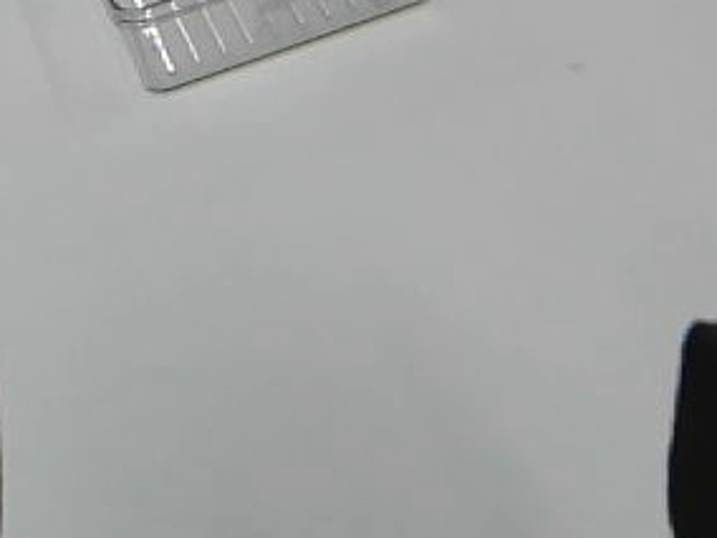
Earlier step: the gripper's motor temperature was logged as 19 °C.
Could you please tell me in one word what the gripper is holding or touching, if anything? Nothing
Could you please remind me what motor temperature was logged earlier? 19 °C
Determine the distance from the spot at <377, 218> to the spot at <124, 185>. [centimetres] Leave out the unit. 9.1
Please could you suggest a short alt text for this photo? Clear ribbed plastic on pale surface
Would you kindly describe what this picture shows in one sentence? A clear, ribbed plastic container is partly visible at the top of a plain, pale surface, with a dark shape at the right edge.
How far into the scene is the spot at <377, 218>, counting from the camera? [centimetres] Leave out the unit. 43.2
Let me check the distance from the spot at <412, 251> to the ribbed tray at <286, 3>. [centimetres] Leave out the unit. 10.7
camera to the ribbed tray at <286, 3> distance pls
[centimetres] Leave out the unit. 45.5
